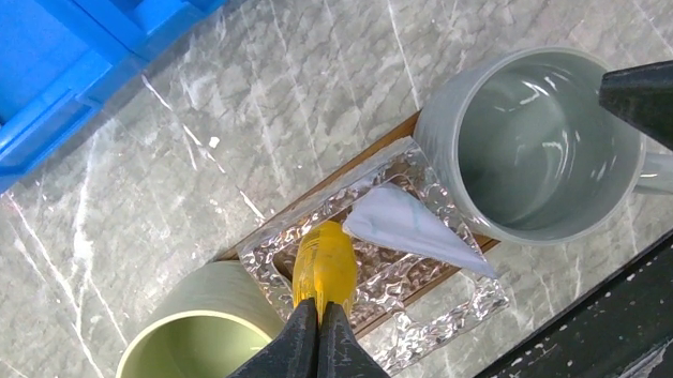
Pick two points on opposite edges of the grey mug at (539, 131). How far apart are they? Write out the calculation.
Actual size ≈ 9.1 cm
Edge pixels: (495, 59), (597, 226)
Apparent size = √((597 - 495)² + (226 - 59)²) = 196 px
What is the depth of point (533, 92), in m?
0.263
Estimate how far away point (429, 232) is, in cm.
16.5
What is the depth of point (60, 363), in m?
0.346
